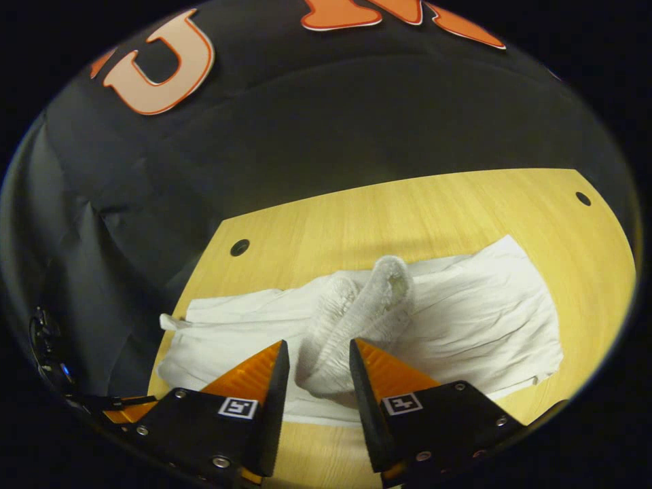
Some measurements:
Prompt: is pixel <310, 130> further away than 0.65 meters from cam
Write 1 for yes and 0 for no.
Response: 0

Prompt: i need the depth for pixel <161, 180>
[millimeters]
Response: 371 millimeters

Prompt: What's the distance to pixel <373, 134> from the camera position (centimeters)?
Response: 34.6 centimeters

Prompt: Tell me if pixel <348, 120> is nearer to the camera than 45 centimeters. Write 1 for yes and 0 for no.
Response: 1

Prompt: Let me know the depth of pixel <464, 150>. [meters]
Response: 0.337 meters

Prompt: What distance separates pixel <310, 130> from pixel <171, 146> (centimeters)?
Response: 30.0 centimeters

